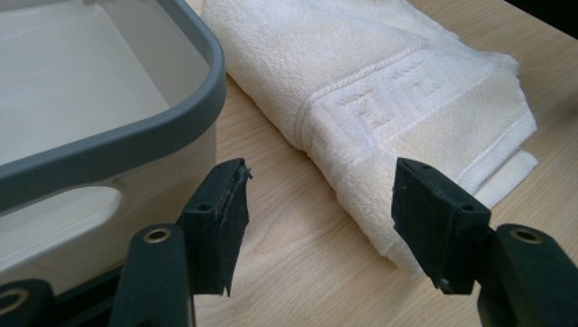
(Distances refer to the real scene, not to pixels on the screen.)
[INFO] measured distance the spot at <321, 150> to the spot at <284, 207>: 0.042 meters
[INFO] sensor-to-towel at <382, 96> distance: 0.173 meters
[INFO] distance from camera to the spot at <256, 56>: 0.179 meters
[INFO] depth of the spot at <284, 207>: 0.176 meters
